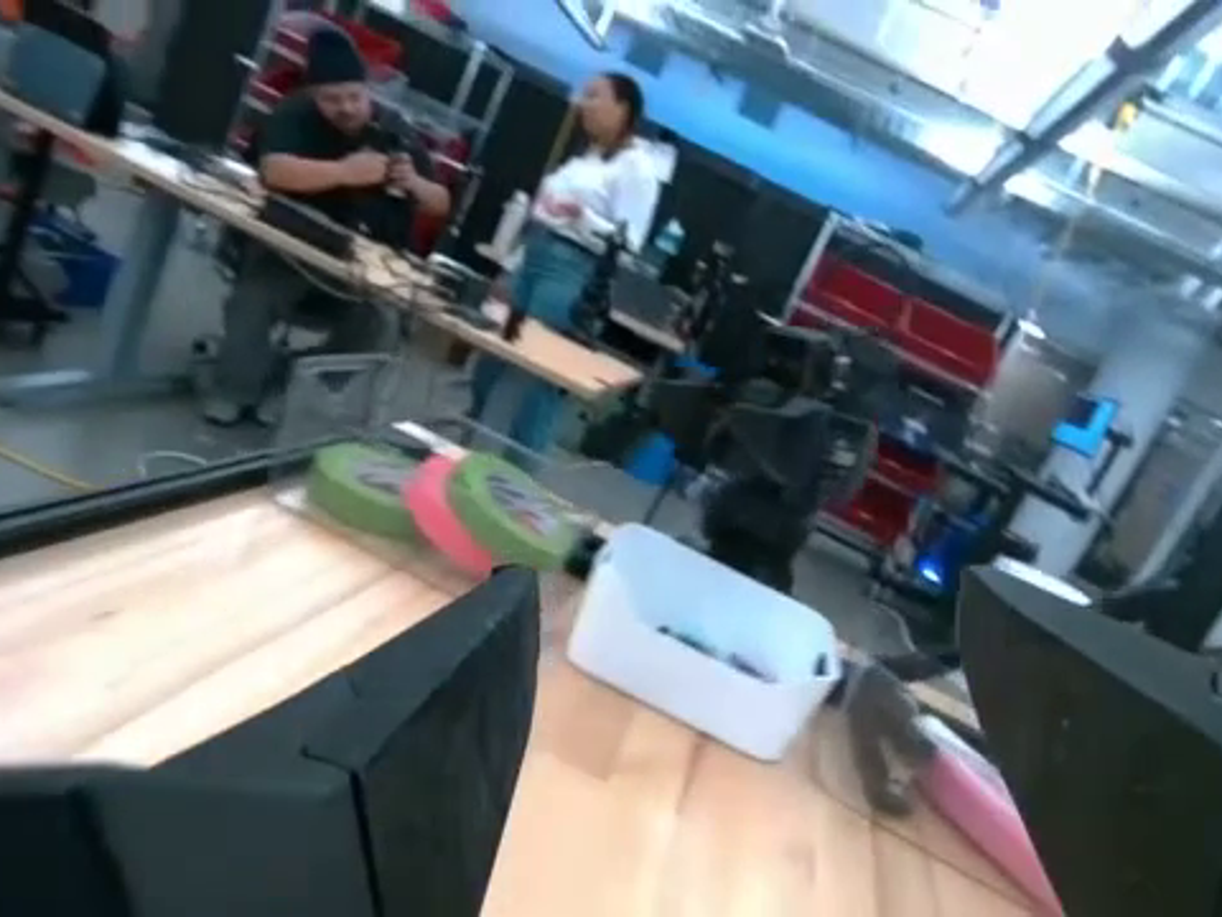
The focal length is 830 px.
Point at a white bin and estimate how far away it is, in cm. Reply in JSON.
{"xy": [660, 587], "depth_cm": 71.3}
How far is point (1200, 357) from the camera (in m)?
4.411
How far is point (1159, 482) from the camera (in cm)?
433.9
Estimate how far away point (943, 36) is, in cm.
414.0
